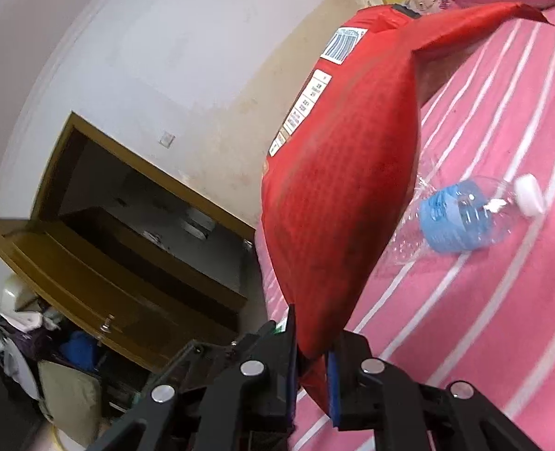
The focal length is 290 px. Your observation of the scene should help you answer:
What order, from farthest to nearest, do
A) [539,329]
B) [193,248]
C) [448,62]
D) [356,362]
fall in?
[193,248], [539,329], [356,362], [448,62]

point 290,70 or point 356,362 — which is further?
point 290,70

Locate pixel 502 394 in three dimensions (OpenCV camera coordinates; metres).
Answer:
(0.133, 0.101, 0.110)

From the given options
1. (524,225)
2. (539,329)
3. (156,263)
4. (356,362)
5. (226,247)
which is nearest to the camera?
(356,362)

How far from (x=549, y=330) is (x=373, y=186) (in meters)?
0.159

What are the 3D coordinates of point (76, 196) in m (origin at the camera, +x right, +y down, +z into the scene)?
(-1.827, -0.291, 2.127)

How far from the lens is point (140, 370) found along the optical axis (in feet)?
3.820

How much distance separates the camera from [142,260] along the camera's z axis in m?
2.633

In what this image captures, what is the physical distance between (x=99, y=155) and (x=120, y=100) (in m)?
0.826

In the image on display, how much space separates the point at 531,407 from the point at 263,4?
2.168m

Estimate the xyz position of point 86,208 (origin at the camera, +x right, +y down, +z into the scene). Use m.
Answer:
(-1.957, -0.209, 2.455)

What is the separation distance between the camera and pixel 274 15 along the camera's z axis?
1.547m

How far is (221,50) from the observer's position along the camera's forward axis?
156.9cm

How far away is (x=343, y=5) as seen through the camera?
1549 mm

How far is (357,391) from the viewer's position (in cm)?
6.9

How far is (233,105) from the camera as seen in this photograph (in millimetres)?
1645

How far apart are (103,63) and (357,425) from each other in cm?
223.8

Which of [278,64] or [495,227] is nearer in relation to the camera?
[495,227]

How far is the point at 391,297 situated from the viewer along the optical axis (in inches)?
10.69

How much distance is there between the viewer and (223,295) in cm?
288.4

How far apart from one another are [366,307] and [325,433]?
14.6 centimetres

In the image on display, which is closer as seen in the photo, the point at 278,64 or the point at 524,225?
the point at 524,225

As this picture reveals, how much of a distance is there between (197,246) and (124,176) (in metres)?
1.283
